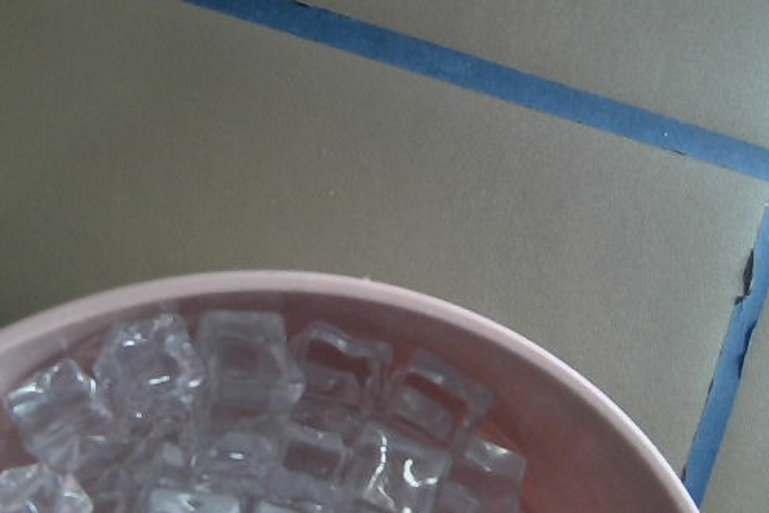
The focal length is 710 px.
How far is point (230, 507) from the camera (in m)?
0.173
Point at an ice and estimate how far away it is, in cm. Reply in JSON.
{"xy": [393, 479], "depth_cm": 17.5}
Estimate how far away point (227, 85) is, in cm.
21.2
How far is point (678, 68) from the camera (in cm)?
22.8
